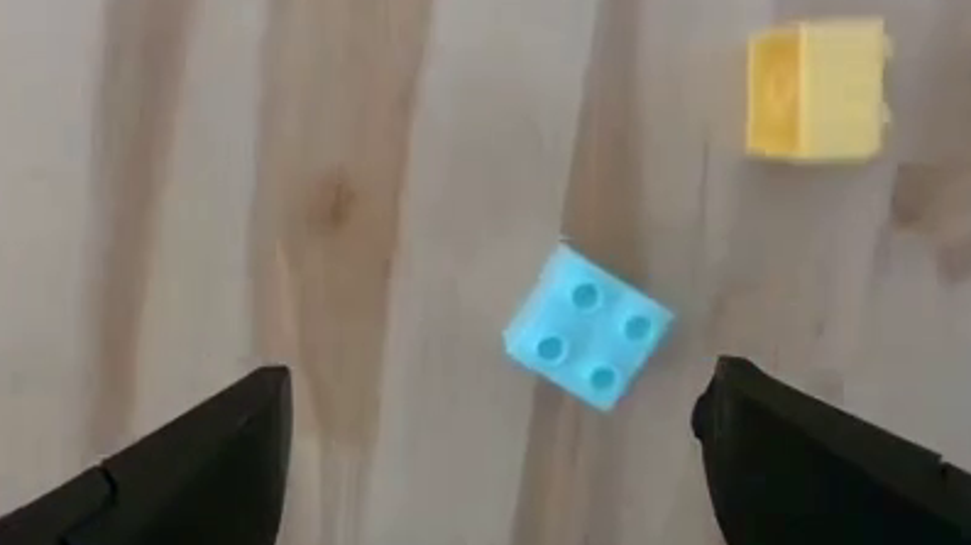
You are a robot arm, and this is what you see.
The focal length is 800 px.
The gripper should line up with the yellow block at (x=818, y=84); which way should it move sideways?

Right.

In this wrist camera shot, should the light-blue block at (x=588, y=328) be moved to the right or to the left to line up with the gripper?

Left.

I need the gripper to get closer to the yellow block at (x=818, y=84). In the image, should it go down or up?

Up.

